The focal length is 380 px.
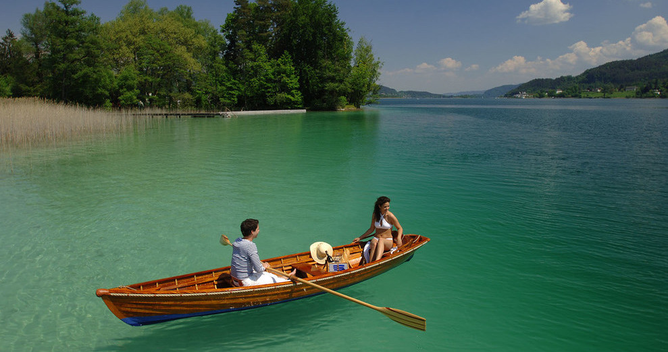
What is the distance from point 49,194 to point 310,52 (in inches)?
2251

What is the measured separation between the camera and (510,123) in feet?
146

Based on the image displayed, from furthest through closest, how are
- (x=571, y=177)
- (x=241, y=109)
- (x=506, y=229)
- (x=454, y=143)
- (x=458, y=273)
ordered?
(x=241, y=109) > (x=454, y=143) > (x=571, y=177) > (x=506, y=229) > (x=458, y=273)

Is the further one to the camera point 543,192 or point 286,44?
point 286,44

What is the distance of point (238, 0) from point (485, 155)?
52706mm

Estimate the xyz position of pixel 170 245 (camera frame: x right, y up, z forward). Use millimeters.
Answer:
(-3729, -1587, 8609)

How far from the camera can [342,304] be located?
6.53 metres

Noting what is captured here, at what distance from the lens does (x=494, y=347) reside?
212 inches

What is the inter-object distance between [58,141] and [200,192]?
1611 cm

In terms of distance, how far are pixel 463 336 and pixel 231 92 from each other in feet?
183

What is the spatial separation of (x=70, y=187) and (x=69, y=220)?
158 inches

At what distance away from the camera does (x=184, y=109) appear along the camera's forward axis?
5112cm

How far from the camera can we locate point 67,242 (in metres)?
8.59

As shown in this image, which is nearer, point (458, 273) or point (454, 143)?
point (458, 273)

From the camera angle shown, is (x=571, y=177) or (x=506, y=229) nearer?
(x=506, y=229)

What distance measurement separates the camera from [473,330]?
227 inches

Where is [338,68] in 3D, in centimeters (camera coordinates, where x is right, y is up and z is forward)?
(67, 1786, 6275)

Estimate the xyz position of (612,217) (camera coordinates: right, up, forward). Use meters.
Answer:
(7.70, -1.14, 10.45)

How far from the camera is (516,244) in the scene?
868 cm

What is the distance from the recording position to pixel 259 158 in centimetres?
1973

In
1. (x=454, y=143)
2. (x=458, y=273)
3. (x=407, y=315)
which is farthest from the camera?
(x=454, y=143)

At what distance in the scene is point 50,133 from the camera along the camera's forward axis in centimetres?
2269

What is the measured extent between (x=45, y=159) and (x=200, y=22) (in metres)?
61.2
